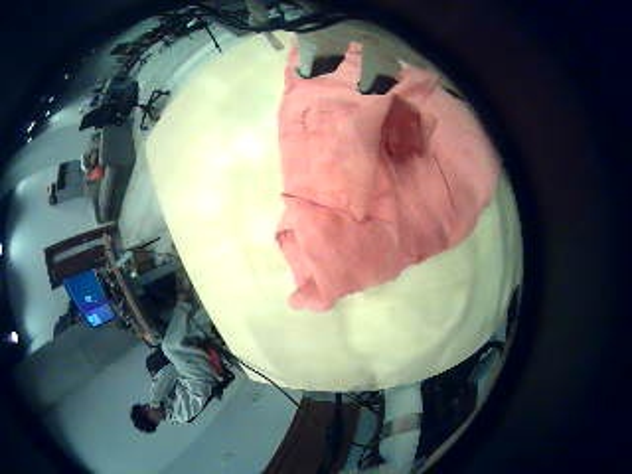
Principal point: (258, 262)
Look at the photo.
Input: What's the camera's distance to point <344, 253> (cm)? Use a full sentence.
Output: From the lens, point <344, 253> is about 11.0 centimetres away.
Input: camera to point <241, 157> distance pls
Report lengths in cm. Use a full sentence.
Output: Measured from the camera, point <241, 157> is 17.9 centimetres away.
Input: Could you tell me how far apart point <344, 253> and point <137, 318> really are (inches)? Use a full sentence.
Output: The Euclidean distance from point <344, 253> to point <137, 318> measures 44.9 inches.
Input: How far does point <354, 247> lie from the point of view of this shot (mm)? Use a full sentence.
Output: Looking through the camera, point <354, 247> is about 109 millimetres away.
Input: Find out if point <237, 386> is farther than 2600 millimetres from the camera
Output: No.
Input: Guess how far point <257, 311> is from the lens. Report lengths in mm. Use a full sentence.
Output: The range from the camera to point <257, 311> is 264 millimetres.
